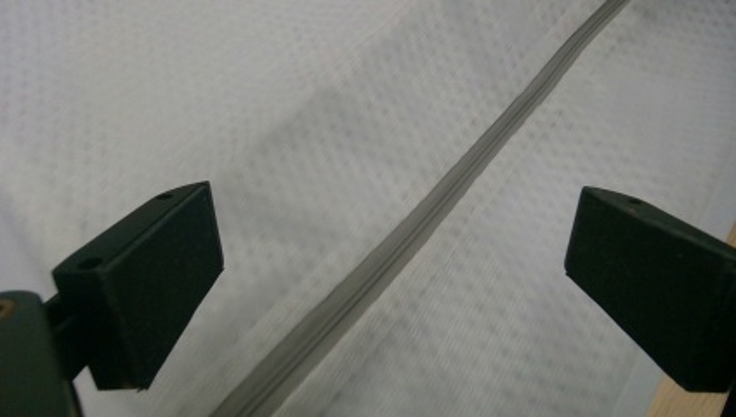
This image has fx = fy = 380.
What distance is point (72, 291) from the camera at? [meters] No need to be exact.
roughly 0.06 m
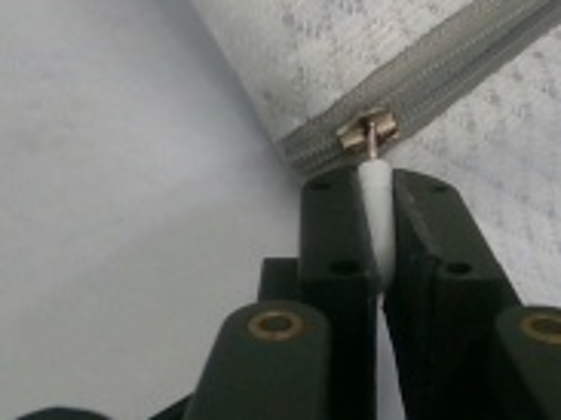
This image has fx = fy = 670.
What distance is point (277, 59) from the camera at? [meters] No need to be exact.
roughly 0.10 m
